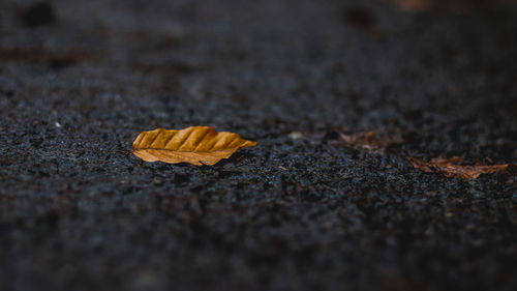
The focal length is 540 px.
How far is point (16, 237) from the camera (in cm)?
23.2
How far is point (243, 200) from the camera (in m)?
0.273
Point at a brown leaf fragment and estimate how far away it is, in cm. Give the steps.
Pixel: (188, 145)
Opposite edges: (132, 146), (255, 144)
Size in the image = sqrt((255 - 132)^2 + (146 - 144)^2) = 123 px
True size ≈ 7.0 cm
Depth = focal length * true size / size in the image = 540 * 7.0 / 123 = 30.7 cm
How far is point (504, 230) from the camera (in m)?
0.262
